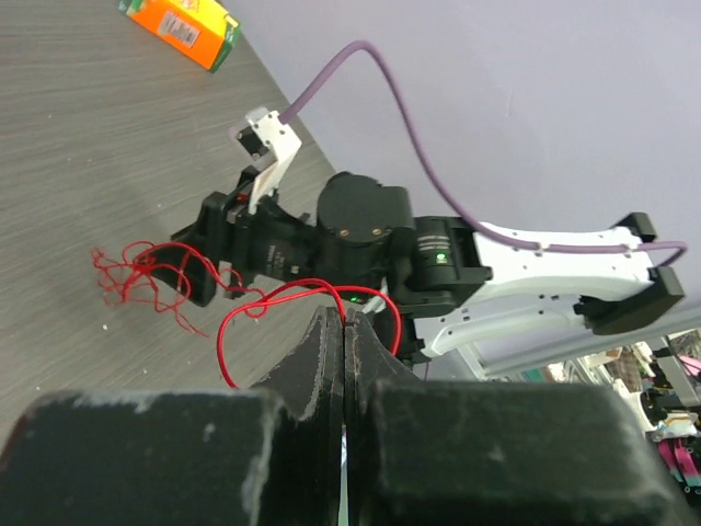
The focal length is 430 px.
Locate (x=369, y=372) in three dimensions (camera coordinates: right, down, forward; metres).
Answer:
(0.004, 0.022, 0.088)

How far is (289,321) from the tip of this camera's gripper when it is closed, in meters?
0.480

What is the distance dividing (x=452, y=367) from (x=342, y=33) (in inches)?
25.90

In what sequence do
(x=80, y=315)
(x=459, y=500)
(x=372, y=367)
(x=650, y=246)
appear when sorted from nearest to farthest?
1. (x=459, y=500)
2. (x=372, y=367)
3. (x=650, y=246)
4. (x=80, y=315)

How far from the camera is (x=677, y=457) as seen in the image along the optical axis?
3729 mm

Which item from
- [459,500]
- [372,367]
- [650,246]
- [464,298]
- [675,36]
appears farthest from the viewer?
[675,36]

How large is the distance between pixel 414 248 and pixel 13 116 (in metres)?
0.464

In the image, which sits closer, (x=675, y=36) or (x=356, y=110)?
(x=675, y=36)

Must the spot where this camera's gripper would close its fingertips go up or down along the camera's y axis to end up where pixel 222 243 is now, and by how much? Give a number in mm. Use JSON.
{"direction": "up", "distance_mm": 35}

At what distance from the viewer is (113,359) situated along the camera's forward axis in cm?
44.0

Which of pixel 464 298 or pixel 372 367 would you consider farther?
pixel 464 298

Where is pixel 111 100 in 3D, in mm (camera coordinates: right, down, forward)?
(-317, -217, 561)

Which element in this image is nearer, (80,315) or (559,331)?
(80,315)

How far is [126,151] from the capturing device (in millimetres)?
546

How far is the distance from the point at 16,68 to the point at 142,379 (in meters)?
0.389

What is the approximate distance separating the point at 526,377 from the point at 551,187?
44.5 centimetres

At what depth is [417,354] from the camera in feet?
1.816

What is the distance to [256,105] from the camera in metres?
0.761

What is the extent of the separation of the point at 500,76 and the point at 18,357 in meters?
0.719

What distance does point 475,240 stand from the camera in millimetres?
369

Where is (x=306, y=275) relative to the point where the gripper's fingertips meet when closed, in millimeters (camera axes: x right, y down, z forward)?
(-34, -10, 205)

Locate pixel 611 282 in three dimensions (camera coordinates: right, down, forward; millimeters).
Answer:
(242, 16, 396)

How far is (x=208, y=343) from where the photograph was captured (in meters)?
0.520

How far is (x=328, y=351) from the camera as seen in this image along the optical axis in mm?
102

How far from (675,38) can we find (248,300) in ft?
2.164

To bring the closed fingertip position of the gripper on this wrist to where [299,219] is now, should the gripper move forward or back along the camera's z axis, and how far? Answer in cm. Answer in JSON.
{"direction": "forward", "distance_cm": 21.0}

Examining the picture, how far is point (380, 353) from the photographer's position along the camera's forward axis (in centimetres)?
9.9
